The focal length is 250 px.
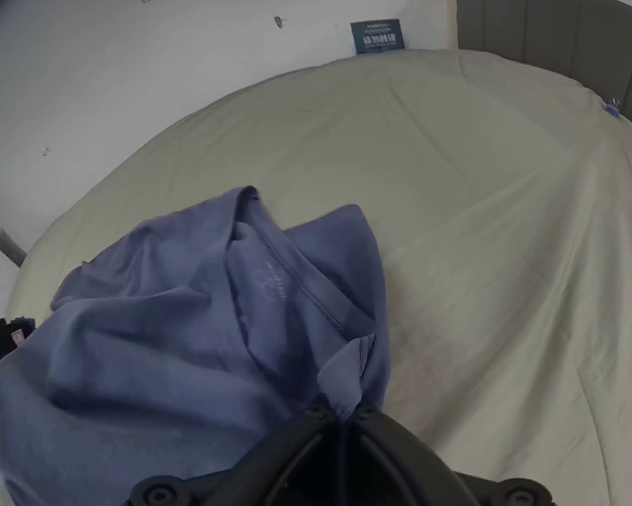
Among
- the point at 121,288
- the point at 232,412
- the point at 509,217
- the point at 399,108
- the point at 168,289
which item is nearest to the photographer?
the point at 232,412

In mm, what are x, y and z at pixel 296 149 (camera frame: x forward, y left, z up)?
(281, 24, 120)

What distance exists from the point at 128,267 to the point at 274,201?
173 mm

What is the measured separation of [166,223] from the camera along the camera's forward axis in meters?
0.236

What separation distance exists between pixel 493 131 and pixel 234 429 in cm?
36.3

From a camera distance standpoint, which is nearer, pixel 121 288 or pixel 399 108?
pixel 121 288

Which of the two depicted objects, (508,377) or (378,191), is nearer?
(508,377)

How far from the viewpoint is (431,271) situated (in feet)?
0.489

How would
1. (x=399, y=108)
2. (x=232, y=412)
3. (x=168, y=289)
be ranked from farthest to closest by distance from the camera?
(x=399, y=108)
(x=168, y=289)
(x=232, y=412)

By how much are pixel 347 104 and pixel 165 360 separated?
1.247 ft

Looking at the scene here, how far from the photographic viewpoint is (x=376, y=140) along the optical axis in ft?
0.829

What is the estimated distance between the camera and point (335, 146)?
0.264 m

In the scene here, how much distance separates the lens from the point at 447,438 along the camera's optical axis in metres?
0.091

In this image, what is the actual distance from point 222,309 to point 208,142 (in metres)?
0.359

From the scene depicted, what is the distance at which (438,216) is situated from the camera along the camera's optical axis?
17.2 cm

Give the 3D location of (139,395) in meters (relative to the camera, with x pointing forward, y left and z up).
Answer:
(0.133, 0.130, -0.094)

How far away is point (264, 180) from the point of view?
25.6 centimetres

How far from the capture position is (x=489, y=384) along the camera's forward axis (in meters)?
0.100

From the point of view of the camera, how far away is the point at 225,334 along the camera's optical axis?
14.9 centimetres

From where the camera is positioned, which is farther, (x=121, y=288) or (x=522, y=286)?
(x=121, y=288)

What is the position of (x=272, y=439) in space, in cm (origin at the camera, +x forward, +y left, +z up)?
(6.5, 1.6, -5.8)

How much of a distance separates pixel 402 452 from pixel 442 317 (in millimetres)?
93

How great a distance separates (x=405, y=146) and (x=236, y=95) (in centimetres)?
60.7
